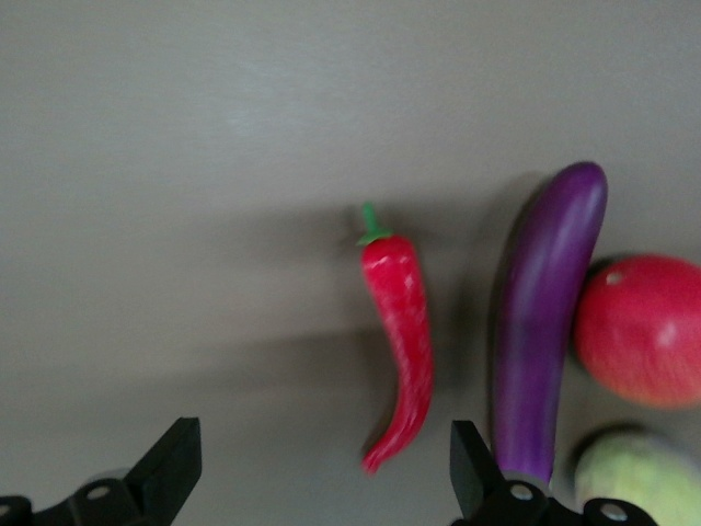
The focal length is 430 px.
How far off is pixel 239,216 from whoever took this picture? A rough figure will do.
24 cm
Does pixel 445,476 fall at a range of less than 20 cm from the camera?
no
What's the z-distance of pixel 472,219 from the camera? A rough figure will do.
25 cm
Tell me the distance from the viewpoint to pixel 573,65. A rough figure will do.
23 cm
